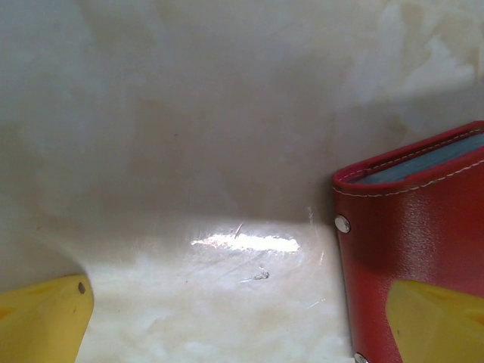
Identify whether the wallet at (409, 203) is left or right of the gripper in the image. right
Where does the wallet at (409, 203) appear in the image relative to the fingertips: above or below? above
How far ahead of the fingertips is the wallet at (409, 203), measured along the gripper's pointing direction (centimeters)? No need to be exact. 1 cm
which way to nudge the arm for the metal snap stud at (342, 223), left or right right
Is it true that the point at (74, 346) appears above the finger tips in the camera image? no
